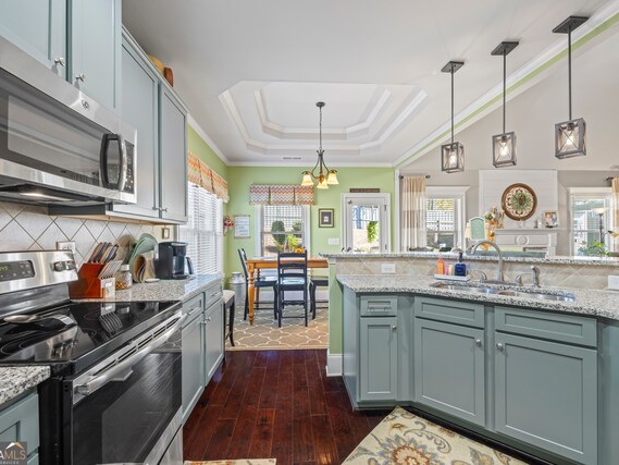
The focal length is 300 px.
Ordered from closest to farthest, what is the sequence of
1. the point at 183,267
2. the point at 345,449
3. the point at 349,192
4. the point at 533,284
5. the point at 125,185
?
the point at 125,185 < the point at 345,449 < the point at 533,284 < the point at 183,267 < the point at 349,192

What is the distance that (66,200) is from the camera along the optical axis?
142 cm

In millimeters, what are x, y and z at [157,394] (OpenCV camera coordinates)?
(-676, 720, 1340)

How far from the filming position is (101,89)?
1425 mm

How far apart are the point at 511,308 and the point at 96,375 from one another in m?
1.97

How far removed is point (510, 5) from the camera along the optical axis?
191 cm

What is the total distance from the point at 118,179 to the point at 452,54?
2.54m

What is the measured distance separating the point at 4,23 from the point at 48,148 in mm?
391

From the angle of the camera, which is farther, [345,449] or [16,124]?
[345,449]

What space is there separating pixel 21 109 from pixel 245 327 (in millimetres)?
3640

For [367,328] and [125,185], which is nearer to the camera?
[125,185]

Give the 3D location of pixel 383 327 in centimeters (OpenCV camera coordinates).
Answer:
(51, 65, 211)

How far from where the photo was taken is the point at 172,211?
2.44m

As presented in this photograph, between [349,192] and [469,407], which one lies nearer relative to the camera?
[469,407]

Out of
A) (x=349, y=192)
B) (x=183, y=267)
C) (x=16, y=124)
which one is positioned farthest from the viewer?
(x=349, y=192)

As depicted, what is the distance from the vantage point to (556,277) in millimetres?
2139

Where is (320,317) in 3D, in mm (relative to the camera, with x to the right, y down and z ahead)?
(165, 1303, 4662)

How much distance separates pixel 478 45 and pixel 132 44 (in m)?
2.39

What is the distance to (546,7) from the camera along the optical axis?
1.93 meters

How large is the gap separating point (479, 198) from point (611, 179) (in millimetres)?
2740

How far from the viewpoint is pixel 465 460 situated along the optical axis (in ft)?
5.62

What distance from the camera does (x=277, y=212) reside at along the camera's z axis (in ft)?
19.6

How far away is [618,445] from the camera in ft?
4.70
